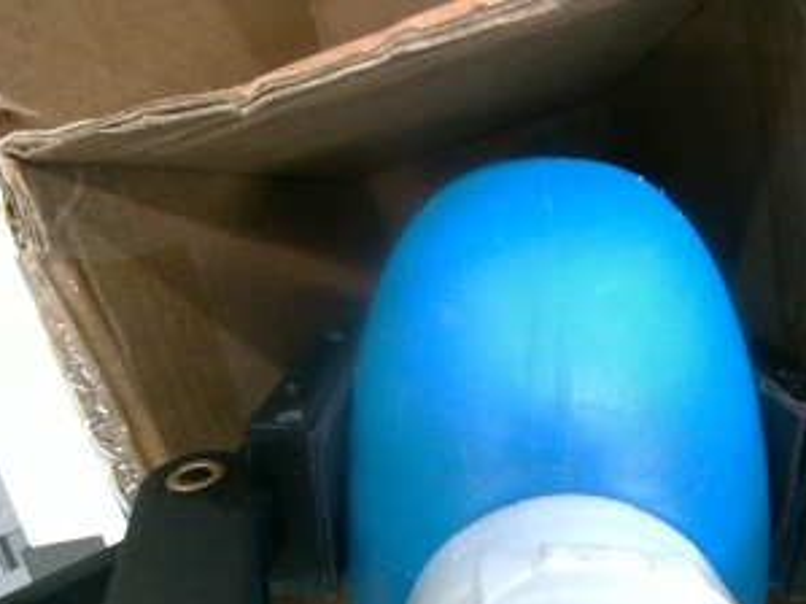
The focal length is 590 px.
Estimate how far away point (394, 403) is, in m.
0.07
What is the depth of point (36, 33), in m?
0.07
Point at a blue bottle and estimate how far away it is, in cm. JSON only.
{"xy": [553, 376], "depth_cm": 6.9}
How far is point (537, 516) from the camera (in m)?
0.06
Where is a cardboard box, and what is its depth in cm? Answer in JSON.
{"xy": [198, 195], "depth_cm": 10.0}
